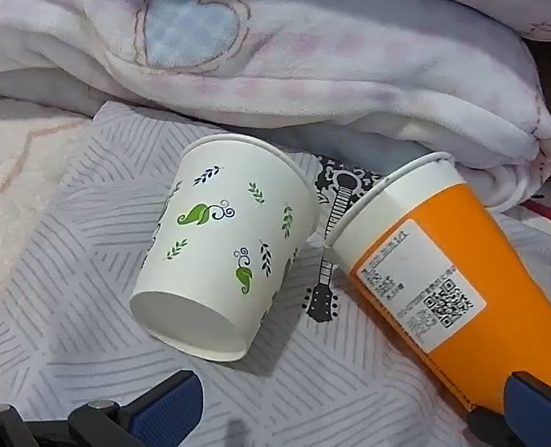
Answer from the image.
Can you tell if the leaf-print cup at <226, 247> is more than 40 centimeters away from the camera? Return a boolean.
False

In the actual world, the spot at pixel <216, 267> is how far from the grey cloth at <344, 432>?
Roughly 9.3 centimeters

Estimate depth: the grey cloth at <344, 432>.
Roughly 19.5 centimeters

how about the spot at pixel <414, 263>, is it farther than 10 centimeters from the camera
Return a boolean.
True

